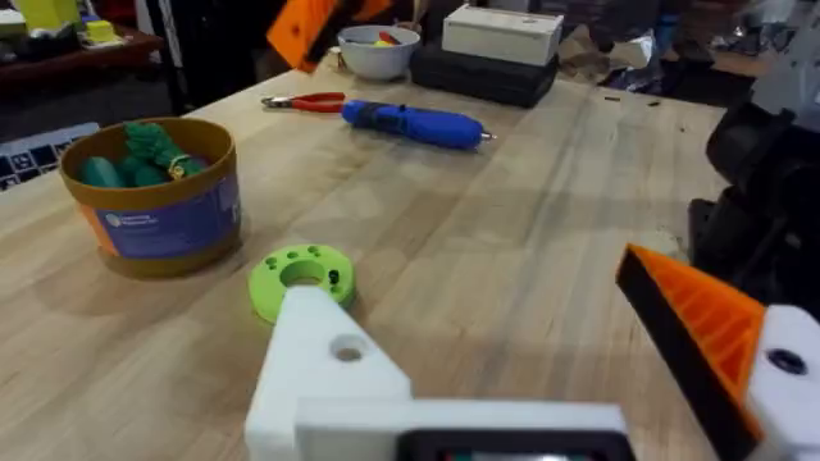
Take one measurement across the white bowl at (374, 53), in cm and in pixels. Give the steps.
Real span ≈ 13.1 cm
Edge pixels: (340, 52), (413, 52)
Span in pixels = 413 - 340 = 73 px
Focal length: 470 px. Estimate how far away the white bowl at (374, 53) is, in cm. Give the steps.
Depth = focal length * real span / span in pixels = 470 * 13.1 / 73 = 84.3 cm
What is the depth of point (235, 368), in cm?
34.1
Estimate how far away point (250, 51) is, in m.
2.293
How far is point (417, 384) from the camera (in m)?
0.336
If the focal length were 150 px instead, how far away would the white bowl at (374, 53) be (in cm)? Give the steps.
Depth = focal length * real span / span in pixels = 150 * 13.1 / 73 = 26.9 cm
